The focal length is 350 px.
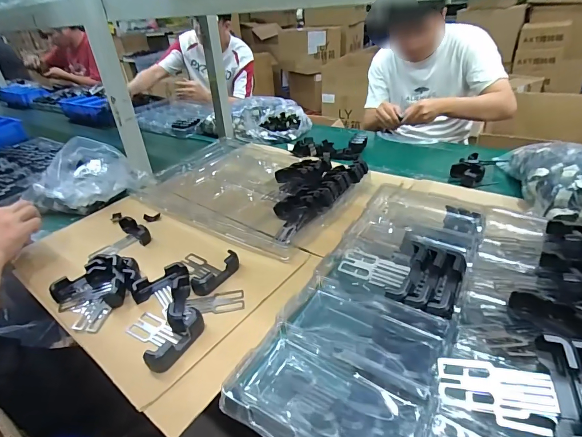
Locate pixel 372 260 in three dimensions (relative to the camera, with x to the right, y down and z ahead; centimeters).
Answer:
(12.1, 6.3, 52.9)

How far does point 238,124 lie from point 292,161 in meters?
0.326

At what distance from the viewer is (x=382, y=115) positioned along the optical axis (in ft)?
3.806

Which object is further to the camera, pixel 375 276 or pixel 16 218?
pixel 16 218

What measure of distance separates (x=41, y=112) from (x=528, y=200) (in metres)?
2.040

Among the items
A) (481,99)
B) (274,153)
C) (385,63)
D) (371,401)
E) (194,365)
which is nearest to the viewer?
(371,401)

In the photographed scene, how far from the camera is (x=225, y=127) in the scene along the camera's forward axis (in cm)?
113.7

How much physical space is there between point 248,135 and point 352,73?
4.964 feet

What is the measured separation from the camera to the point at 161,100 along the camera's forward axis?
1618 mm

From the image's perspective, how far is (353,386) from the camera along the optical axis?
39.1 cm

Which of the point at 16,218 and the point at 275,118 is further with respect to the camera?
the point at 275,118

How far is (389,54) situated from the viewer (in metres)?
1.362

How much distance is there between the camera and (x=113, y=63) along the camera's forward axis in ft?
2.607

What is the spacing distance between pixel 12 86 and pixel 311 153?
2023mm

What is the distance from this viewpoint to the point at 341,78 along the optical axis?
7.881 feet

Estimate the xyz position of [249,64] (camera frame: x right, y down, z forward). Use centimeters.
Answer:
(-21.2, -76.6, 171.0)

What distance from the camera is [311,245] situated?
0.670 m

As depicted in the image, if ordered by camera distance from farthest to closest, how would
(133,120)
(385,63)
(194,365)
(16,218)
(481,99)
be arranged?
1. (385,63)
2. (481,99)
3. (133,120)
4. (16,218)
5. (194,365)

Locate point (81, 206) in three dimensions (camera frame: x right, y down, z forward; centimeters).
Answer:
(-50.7, -2.9, 81.0)

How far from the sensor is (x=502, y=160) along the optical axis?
89.2 cm

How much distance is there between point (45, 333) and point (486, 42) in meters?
1.544

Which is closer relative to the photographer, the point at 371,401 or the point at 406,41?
the point at 371,401

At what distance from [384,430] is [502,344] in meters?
0.158
